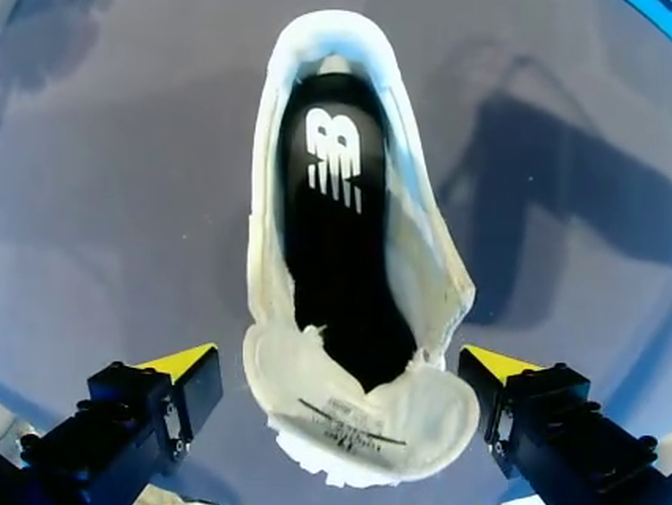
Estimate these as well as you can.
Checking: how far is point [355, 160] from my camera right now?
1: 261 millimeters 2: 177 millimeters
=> 2: 177 millimeters
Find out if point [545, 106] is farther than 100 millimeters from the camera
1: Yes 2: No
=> 1: Yes
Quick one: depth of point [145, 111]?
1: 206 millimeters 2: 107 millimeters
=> 1: 206 millimeters
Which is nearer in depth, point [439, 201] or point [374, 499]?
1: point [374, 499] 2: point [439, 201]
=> 2: point [439, 201]
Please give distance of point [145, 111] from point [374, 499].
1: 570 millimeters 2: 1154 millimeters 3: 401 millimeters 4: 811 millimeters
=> 3: 401 millimeters
